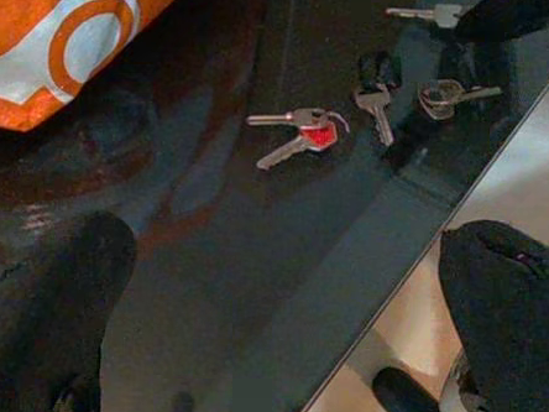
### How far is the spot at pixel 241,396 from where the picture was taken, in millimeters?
232

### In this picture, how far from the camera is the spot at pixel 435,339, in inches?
34.9

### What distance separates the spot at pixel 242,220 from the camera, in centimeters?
26.5

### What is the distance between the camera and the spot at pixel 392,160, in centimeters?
29.0

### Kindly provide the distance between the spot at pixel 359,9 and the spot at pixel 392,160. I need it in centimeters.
11.9

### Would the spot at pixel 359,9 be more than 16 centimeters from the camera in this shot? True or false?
true

